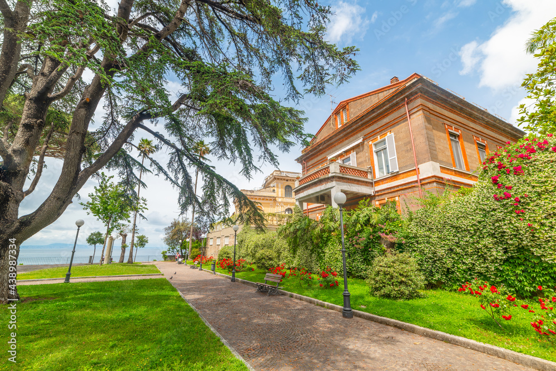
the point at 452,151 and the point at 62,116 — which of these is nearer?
the point at 62,116

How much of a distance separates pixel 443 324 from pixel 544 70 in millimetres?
9841

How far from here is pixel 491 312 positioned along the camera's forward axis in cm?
516

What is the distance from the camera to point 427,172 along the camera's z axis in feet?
36.7

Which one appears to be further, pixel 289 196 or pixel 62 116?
pixel 289 196

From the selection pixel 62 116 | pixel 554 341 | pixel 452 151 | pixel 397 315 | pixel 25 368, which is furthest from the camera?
pixel 452 151

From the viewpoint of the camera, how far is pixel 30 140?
6.52m

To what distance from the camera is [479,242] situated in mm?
6570

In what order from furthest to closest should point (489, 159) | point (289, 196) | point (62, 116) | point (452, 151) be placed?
point (289, 196)
point (452, 151)
point (62, 116)
point (489, 159)

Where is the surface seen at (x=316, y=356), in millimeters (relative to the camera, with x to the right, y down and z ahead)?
(661, 2963, 3867)

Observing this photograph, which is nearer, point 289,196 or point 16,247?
point 16,247

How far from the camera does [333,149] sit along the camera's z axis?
18.2m

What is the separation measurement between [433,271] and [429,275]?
24cm

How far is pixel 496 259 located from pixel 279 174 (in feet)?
97.3

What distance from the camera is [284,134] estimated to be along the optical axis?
679 cm

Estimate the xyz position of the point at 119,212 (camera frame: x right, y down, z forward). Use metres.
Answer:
(-16.76, 2.88, 23.52)

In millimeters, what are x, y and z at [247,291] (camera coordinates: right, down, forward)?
(-1377, 4802, 10125)

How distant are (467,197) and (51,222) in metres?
13.0

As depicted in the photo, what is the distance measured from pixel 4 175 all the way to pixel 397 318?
11144 mm

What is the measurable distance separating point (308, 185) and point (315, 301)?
8.24 meters

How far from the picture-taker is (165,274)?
54.1 feet

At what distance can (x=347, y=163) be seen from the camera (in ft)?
54.7

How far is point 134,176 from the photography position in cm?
978
